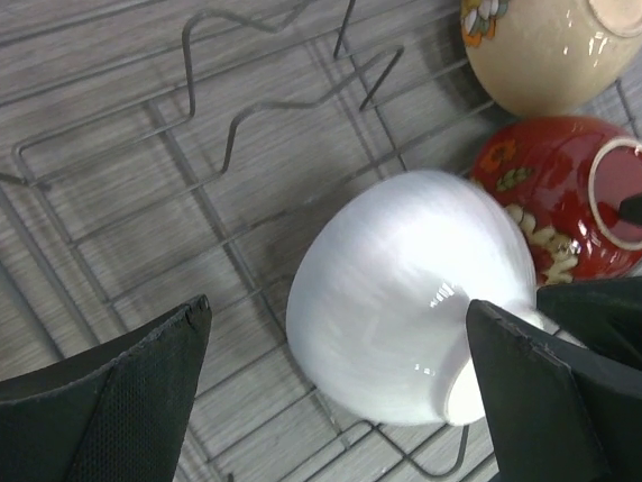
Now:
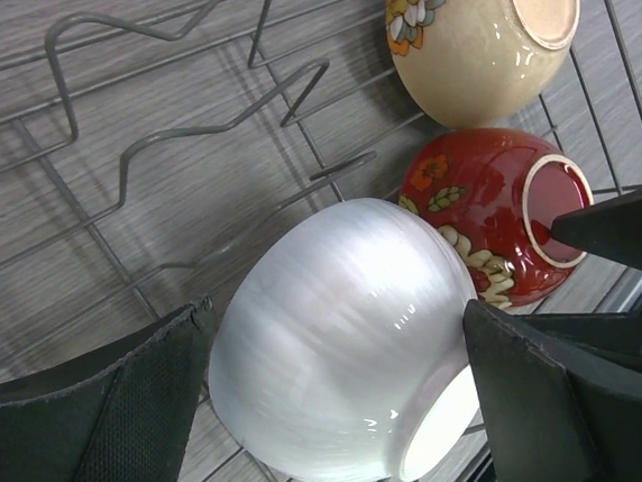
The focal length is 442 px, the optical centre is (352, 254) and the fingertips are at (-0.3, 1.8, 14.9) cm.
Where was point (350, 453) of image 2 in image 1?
[401, 393]
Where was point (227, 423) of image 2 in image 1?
[302, 364]
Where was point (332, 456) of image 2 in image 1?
[386, 396]
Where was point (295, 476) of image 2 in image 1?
[356, 412]
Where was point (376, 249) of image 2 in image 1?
[434, 216]
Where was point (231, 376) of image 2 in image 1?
[302, 324]
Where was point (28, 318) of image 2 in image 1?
[147, 263]
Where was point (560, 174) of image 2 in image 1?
[630, 157]
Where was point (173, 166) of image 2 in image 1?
[265, 144]
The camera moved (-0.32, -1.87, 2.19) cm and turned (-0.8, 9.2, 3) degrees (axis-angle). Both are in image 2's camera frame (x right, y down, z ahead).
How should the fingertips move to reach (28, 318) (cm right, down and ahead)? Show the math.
In image 1: (147, 263)
Lens distortion: small
Without the rotation = (147, 263) rotated by (0.8, -9.2, -3) degrees = (54, 271)
Disparity in y = 271 - 318 = -47 px
Pixels from centre = 271 - 254 = 17 px
Depth = (focal length * move down - pixels from centre * move ahead) / disparity = (442 * (-1.87) - 17 * 2.19) / (-47) = (-826.54 - 37.23) / (-47) = -863.77 / (-47) = 18.4 cm
Right of the camera: about -13.7 cm
Down from the camera: about 2.7 cm
From the fingertips = (right, down, depth) - fingertips = (-13.7, 2.7, 18.4) - (-0.3, 1.8, 14.9) = (-13.4, 0.9, 3.5) cm
Would the fingertips close on that exact spot? no
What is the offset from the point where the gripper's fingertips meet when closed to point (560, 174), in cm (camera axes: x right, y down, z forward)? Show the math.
In image 1: (630, 157)
Lens distortion: small
Without the rotation = (630, 157) rotated by (0.8, -9.2, -3) degrees = (535, 147)
Disparity in y = 147 - 174 = -27 px
Pixels from centre = 147 - 254 = -107 px
Depth = (focal length * move down - pixels from centre * move ahead) / disparity = (442 * (-1.87) - (-107) * 2.19) / (-27) = (-826.54 - (-234.33)) / (-27) = -592.21 / (-27) = 21.9 cm
Right of the camera = (x - centre x) * depth / focal length = (560 - 352) * 21.9 / 442 = 10.3 cm
Down from the camera = (y - centre y) * depth / focal length = (174 - 254) * 21.9 / 442 = -4.0 cm
From the fingertips = (right, down, depth) - fingertips = (10.3, -4.0, 21.9) - (-0.3, 1.8, 14.9) = (10.6, -5.8, 7.0) cm
Would the fingertips close on that exact spot? no
